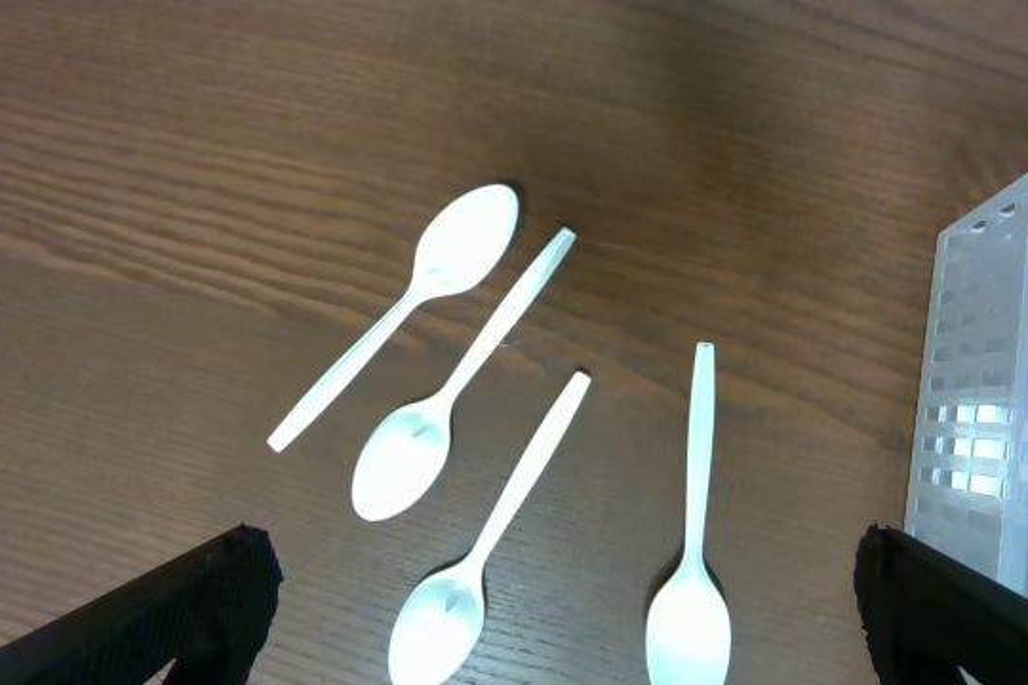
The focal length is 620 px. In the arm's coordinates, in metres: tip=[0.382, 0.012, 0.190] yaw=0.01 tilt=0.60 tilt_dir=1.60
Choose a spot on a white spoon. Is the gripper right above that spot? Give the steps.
White spoon: at (404, 455)
Where the gripper would land: (560, 474)
Gap right in the picture ≈ -0.075 m
Gap up in the picture ≈ 0.009 m
Picture right, in the arm's axes = (cos(yaw), sin(yaw)) = (cos(0.01), sin(0.01)) = (1.000, 0.010)
Picture up, in the arm's axes = (-sin(yaw), cos(yaw)) = (-0.010, 1.000)
Move = gap right × picture right + gap up × picture up = -0.075 × (1.000, 0.010) + 0.009 × (-0.010, 1.000) = (-0.075, 0.008) m
Target = tip + move = (0.382, 0.012) + (-0.075, 0.008) = (0.307, 0.020) m
Distance to move = √((-0.075)² + 0.008²) = 0.075 m
Lined up (within 0.02 m)? 0.075 ≥ 0.02, so no
